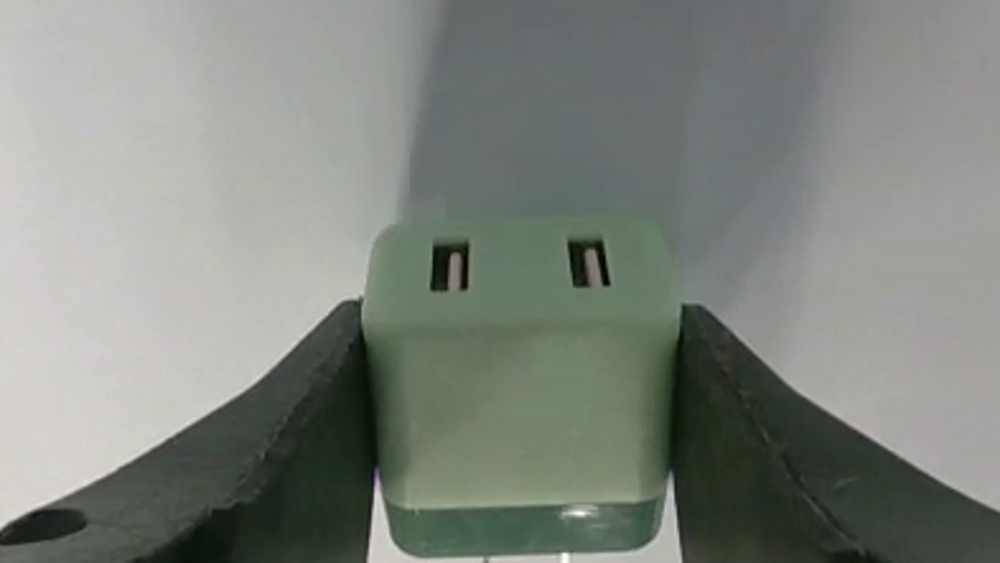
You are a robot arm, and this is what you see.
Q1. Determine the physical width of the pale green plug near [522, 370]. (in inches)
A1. Approx. 1.5 inches

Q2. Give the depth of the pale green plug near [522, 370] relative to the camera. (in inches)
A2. Approx. 4.9 inches

